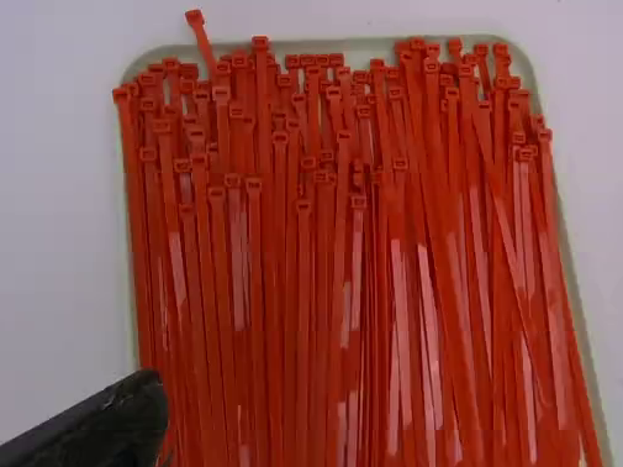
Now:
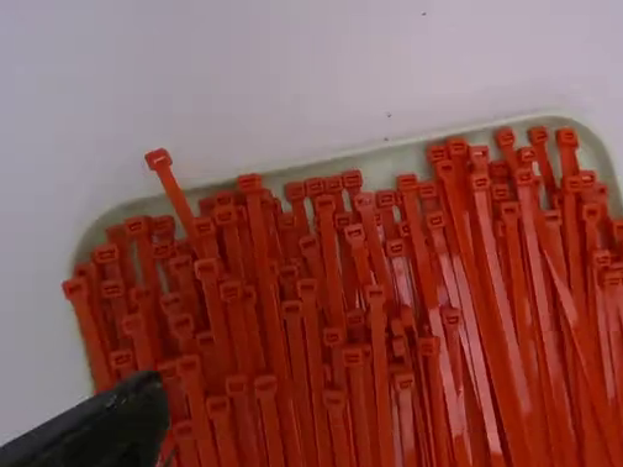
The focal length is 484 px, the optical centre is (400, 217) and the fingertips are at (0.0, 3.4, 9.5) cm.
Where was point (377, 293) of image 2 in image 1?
[345, 137]
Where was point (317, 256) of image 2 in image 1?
[303, 109]
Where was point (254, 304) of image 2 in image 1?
[252, 128]
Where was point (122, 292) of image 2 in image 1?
[155, 107]
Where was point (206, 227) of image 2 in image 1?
[224, 68]
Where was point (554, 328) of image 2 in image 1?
[479, 188]
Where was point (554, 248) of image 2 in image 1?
[484, 128]
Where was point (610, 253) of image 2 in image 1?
[525, 134]
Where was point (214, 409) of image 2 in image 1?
[213, 195]
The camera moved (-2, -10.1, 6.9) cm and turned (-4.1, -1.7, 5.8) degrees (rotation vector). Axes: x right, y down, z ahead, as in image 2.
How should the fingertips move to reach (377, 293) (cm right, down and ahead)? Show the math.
Same point in image 1: (345, 137)
Lens distortion: small
Corrected for the turn = (345, 137) rotated by (4.1, 1.7, -5.8) degrees = (349, 107)
Disparity in y = 107 - 293 = -186 px
Pixels from centre = 107 - 217 = -110 px
Depth = (focal length * move down - pixels from centre * move ahead) / disparity = (484 * (-10.1) - (-110) * 6.9) / (-186) = (-4888.4 - (-759)) / (-186) = -4129.4 / (-186) = 22.2 cm
Right of the camera = (x - centre x) * depth / focal length = (377 - 400) * 22.2 / 484 = -1.1 cm
Down from the camera = (y - centre y) * depth / focal length = (293 - 217) * 22.2 / 484 = 3.5 cm
Offset = (right, down, depth) - fingertips = (-1.1, 3.5, 22.2) - (0.0, 3.4, 9.5) = (-1.1, 0.1, 12.7) cm
Would closing now pinch that exact spot? no
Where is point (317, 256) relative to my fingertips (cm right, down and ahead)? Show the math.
Same point in image 1: (303, 109)
Lens distortion: small
Corrected for the turn = (303, 109) rotated by (4.1, 1.7, -5.8) degrees = (304, 83)
Disparity in y = 83 - 256 = -173 px
Pixels from centre = 83 - 217 = -134 px
Depth = (focal length * move down - pixels from centre * move ahead) / disparity = (484 * (-10.1) - (-134) * 6.9) / (-173) = (-4888.4 - (-924.6)) / (-173) = -3963.8 / (-173) = 22.9 cm
Right of the camera = (x - centre x) * depth / focal length = (317 - 400) * 22.9 / 484 = -3.9 cm
Down from the camera = (y - centre y) * depth / focal length = (256 - 217) * 22.9 / 484 = 1.8 cm
Offset = (right, down, depth) - fingertips = (-3.9, 1.8, 22.9) - (0.0, 3.4, 9.5) = (-3.9, -1.6, 13.4) cm
Would closing now pinch that exact spot? no
